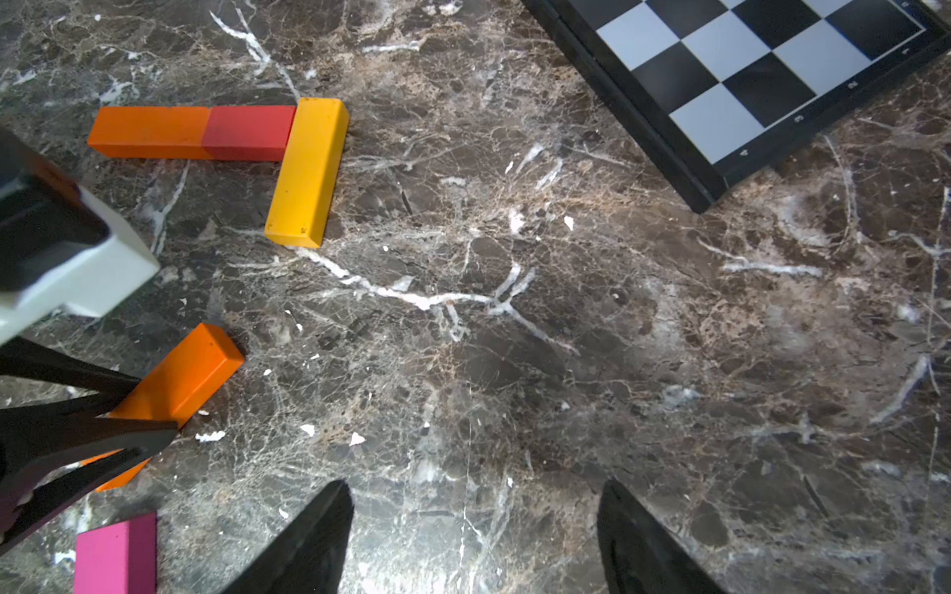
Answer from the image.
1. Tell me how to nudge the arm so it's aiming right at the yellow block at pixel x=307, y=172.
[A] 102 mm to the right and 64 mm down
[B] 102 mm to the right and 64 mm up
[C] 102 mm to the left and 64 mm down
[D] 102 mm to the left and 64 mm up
D
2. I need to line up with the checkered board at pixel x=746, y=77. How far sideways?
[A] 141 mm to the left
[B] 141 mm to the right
B
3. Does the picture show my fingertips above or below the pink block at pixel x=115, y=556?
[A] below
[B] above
B
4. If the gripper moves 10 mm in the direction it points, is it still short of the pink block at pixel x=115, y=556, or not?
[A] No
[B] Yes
B
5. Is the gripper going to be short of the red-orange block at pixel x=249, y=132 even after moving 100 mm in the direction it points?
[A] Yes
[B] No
A
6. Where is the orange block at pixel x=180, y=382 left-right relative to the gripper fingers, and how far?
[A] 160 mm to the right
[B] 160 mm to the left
B
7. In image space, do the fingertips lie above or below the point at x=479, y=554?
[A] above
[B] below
A
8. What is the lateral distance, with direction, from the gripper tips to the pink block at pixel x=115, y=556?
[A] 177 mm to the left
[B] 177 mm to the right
A
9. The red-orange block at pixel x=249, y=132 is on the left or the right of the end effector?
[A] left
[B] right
A
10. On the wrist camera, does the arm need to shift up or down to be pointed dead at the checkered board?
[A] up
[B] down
A
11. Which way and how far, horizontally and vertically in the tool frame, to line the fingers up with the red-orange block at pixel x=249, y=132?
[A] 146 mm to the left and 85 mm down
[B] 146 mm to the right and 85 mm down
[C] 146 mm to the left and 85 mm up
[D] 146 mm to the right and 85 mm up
C
